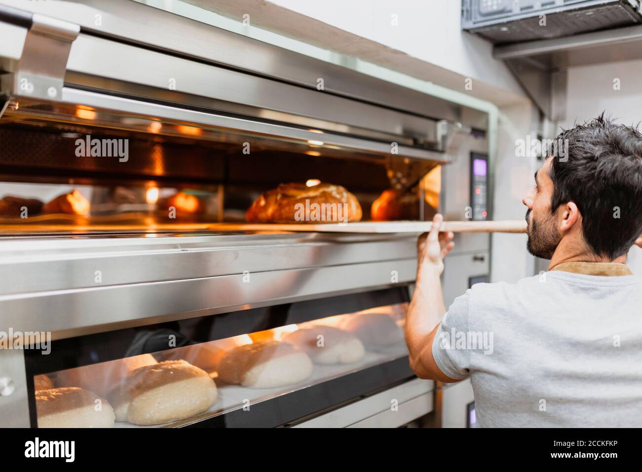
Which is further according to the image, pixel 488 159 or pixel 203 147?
pixel 488 159

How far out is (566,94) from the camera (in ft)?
6.00

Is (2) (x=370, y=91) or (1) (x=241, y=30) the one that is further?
(2) (x=370, y=91)

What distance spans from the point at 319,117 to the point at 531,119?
1014mm

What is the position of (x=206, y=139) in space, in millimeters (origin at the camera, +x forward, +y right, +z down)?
(1120, -252, -212)

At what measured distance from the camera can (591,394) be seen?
0.77 m

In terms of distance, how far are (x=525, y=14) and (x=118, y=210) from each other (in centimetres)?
117

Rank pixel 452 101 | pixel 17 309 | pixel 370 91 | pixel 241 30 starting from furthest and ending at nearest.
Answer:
pixel 452 101 > pixel 370 91 > pixel 241 30 > pixel 17 309

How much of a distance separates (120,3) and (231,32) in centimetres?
22

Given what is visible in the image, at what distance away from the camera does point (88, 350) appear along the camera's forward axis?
2.77 ft

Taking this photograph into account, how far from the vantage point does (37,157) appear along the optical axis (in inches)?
43.0

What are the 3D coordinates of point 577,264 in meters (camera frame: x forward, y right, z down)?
(0.84, 0.42, 0.05)

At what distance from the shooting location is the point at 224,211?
150 centimetres

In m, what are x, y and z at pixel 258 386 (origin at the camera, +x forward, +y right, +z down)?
(1.12, -0.14, 0.33)

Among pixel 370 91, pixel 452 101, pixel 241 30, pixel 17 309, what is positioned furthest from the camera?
pixel 452 101

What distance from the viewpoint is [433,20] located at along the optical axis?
1338 mm

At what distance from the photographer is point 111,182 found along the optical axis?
1.24 meters

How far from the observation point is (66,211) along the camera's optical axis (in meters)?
1.15

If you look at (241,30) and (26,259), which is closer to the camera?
(26,259)

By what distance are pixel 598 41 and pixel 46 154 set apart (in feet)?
4.80

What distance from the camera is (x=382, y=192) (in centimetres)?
172

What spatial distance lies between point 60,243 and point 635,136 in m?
0.94

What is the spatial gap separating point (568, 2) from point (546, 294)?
2.84 ft
